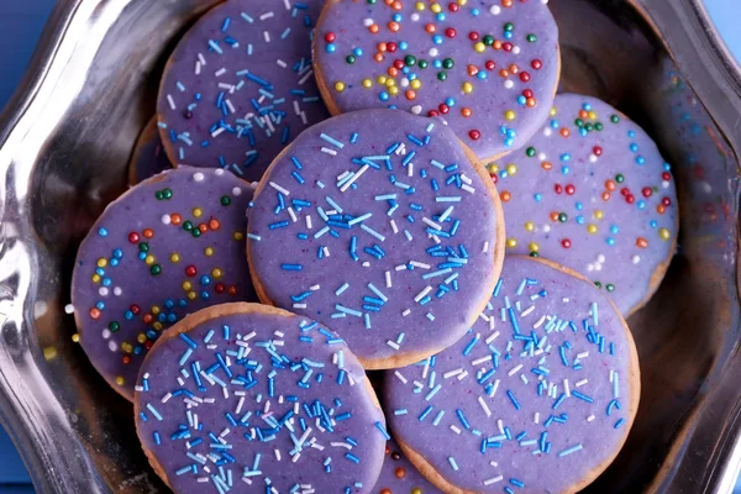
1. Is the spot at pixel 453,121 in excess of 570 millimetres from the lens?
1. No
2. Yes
1
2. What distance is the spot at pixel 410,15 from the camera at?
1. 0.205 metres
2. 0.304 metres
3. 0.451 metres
2
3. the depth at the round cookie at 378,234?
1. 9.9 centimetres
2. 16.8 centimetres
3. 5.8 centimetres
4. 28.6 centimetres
4
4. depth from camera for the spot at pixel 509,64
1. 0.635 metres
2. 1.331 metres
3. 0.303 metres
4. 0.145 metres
3
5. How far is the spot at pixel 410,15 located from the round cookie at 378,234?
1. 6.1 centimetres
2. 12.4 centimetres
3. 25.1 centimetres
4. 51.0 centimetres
1
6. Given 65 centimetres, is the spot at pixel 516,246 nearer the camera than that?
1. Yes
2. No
1
